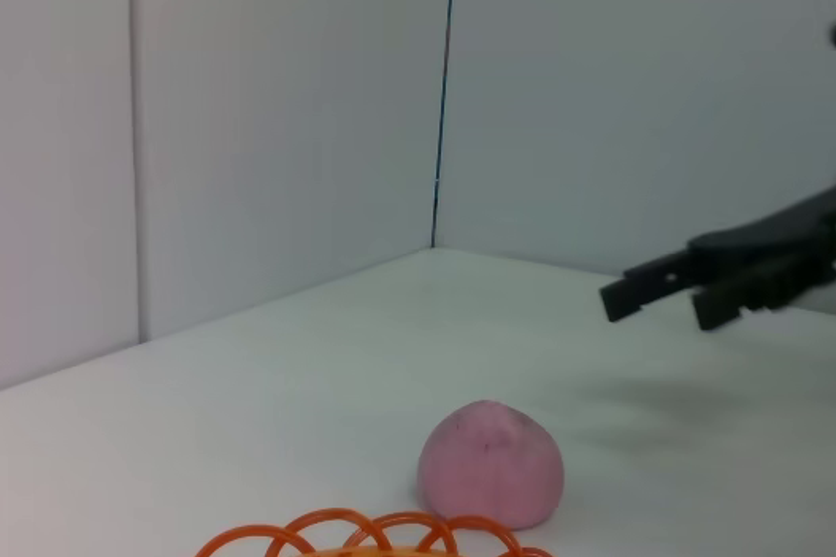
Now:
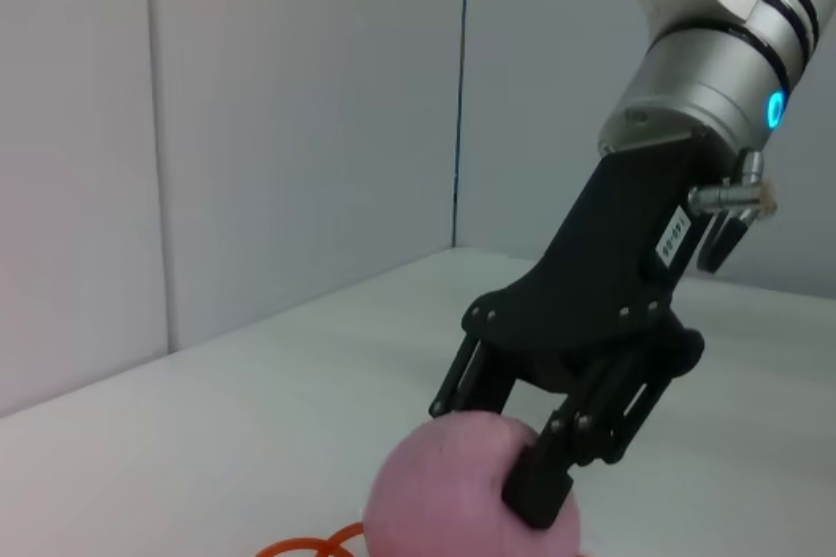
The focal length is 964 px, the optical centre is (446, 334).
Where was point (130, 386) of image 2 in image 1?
[99, 374]
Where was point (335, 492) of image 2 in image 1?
[299, 484]
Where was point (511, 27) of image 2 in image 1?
[496, 30]
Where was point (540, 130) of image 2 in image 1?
[521, 134]
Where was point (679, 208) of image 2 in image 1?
moved
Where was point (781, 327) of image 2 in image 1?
[753, 335]
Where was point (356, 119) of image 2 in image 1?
[337, 116]
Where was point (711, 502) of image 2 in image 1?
[674, 503]
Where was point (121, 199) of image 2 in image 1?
[95, 185]
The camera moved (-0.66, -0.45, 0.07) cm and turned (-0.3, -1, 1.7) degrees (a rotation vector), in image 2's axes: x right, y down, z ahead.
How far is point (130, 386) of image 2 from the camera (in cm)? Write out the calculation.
Same point in image 1: (99, 374)
Lens distortion: small
Corrected for the turn = (99, 374) rotated by (0.3, 1, -1.7) degrees = (119, 379)
Parallax in x = 119 − 130 = -11 px
Pixels from centre = 119 − 446 = -327 px
Depth = (focal length × move right − pixels from centre × move ahead) / parallax = (964 × (-0.66) − (-327) × 0.07) / (-11) = (-636.24 − (-22.89)) / (-11) = -613.35 / (-11) = 55.8 cm
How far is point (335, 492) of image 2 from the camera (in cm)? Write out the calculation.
Same point in image 1: (299, 484)
Lens distortion: small
Corrected for the turn = (299, 484) rotated by (0.3, 1, -1.7) degrees = (321, 483)
Parallax in x = 321 − 335 = -14 px
Pixels from centre = 321 − 446 = -125 px
Depth = (focal length × move right − pixels from centre × move ahead) / parallax = (964 × (-0.66) − (-125) × 0.07) / (-14) = (-636.24 − (-8.75)) / (-14) = -627.49 / (-14) = 44.8 cm
